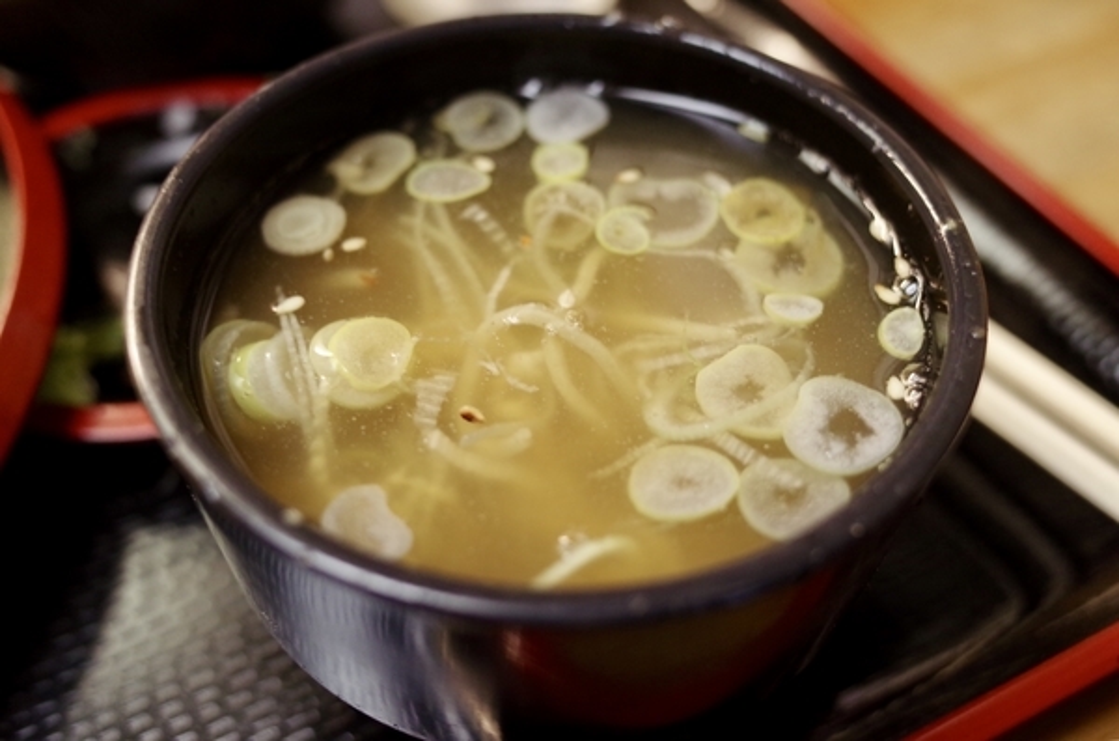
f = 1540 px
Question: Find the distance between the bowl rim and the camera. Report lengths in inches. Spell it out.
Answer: seven inches

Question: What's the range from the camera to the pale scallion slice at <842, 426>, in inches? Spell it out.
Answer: eight inches

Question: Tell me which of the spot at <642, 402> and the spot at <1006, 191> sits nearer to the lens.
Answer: the spot at <642, 402>

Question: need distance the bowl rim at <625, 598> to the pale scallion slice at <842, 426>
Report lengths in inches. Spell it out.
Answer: two inches

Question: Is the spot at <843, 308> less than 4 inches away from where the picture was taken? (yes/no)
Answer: no

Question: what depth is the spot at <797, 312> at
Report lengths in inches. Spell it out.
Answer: nine inches

